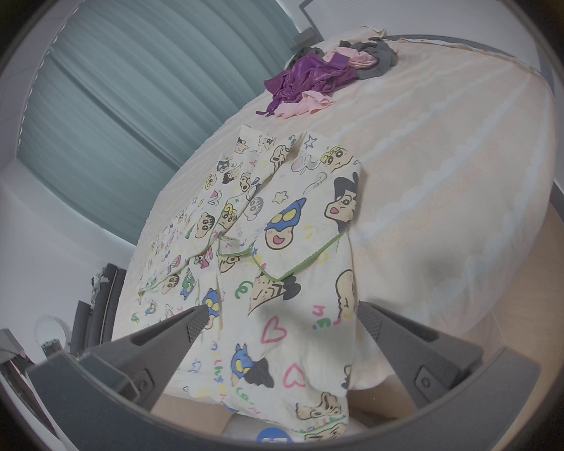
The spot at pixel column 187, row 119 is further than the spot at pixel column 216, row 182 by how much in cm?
80.6 centimeters
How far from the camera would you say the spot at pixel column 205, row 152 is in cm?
78.6 centimeters
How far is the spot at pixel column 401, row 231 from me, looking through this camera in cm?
11.1 centimeters
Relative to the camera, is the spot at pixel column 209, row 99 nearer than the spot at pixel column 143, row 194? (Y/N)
Y
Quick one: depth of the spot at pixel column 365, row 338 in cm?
8.9 centimeters
